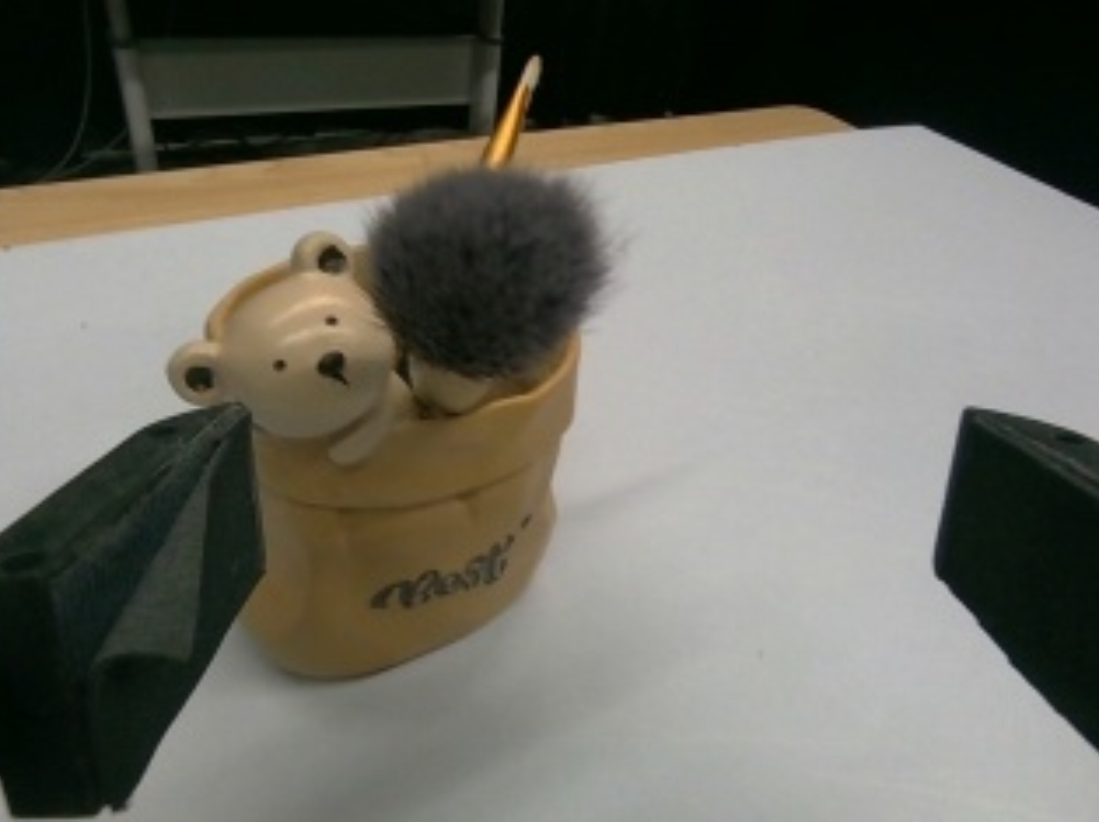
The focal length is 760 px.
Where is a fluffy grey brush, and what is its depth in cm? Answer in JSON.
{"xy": [484, 236], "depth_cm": 7.9}
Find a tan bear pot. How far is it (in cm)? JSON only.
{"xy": [407, 529], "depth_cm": 15.0}
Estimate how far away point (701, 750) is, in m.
0.178
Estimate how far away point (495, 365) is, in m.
0.084
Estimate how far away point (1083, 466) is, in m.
0.076
